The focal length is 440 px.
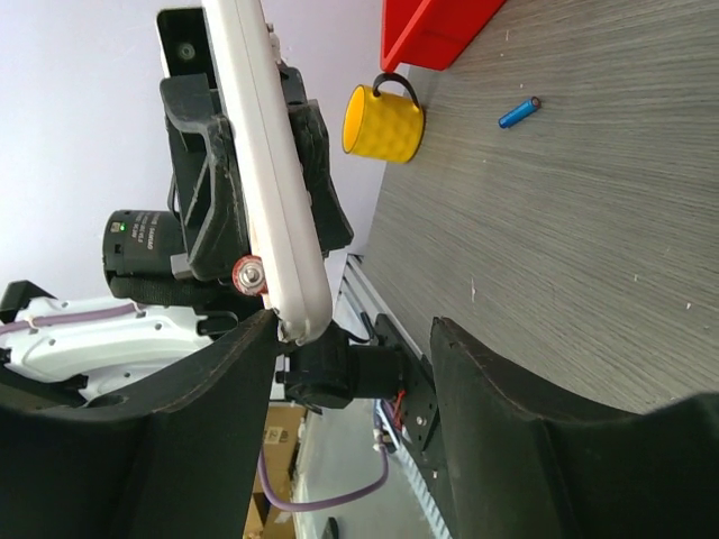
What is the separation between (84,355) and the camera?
34.9cm

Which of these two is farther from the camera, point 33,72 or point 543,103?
point 33,72

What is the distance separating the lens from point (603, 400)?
0.267 meters

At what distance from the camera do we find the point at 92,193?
2.077ft

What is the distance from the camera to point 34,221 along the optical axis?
62.9 cm

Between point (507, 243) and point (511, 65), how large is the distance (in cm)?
16.5

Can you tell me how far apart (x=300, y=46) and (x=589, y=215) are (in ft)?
1.642

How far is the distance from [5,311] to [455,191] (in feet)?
1.407

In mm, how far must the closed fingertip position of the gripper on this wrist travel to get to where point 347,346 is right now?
349

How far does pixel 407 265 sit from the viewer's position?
55.8cm

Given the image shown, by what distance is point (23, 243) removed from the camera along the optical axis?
635 mm

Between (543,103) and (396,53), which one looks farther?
(396,53)

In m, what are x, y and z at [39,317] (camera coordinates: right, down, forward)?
(-0.261, 0.039, 0.353)

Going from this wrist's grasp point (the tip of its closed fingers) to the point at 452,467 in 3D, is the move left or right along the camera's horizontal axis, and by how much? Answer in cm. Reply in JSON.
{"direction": "right", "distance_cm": 2.6}

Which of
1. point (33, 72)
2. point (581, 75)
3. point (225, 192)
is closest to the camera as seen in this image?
point (225, 192)

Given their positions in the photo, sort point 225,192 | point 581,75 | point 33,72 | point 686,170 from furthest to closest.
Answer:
point 33,72 → point 581,75 → point 686,170 → point 225,192

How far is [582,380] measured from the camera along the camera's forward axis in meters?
0.283

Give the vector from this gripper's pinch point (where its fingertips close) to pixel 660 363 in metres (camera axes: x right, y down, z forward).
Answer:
(0.165, 0.033, 0.088)

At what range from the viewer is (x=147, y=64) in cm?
59.0

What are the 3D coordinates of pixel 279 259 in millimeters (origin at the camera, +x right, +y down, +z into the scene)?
(-20, -2, 109)

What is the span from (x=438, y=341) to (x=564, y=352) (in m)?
0.210

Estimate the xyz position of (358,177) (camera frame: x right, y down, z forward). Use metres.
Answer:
(-0.004, -0.149, 0.721)

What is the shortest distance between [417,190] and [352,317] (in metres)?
0.261

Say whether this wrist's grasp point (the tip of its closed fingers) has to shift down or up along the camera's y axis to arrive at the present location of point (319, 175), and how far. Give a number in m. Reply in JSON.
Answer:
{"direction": "up", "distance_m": 0.047}

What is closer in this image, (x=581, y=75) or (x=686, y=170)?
(x=686, y=170)

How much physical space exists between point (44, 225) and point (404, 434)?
585 mm

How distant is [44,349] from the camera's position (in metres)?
0.343
